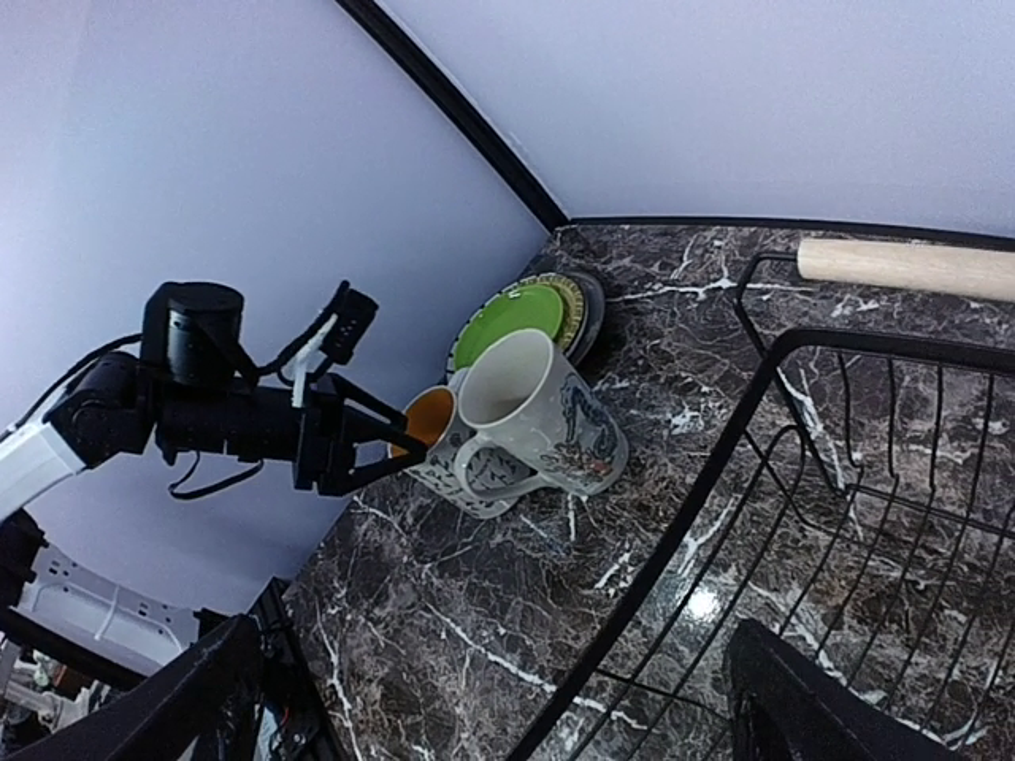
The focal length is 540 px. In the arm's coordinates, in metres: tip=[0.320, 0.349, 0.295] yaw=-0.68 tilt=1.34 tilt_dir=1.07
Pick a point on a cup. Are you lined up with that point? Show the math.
Cup: pixel (530, 408)
Where the gripper would land if it went straight down: (784, 744)
Gap right in the image ≈ -0.083 m
Gap up in the image ≈ 0.238 m
Image right, in the arm's axes = (cos(yaw), sin(yaw)) = (cos(-0.68), sin(-0.68)) = (0.778, -0.629)
Image up, in the arm's axes = (-sin(yaw), cos(yaw)) = (0.629, 0.778)
Move = gap right · image right + gap up · image up = -0.083 · (0.778, -0.629) + 0.238 · (0.629, 0.778) = (0.085, 0.237) m
New position = tip + move = (0.320, 0.349) + (0.085, 0.237) = (0.405, 0.586) m
Length of the move = √(0.085² + 0.237²) = 0.252 m
Lined up (within 0.02 m)? 0.252 ≥ 0.02, so no
